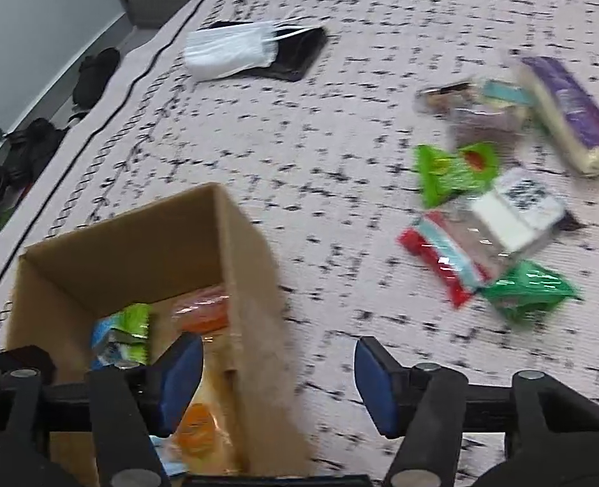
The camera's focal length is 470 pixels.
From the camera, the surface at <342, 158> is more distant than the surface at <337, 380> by four inches.
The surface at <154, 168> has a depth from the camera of seventeen inches.
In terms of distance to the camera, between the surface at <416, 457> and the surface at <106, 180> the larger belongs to the surface at <106, 180>.
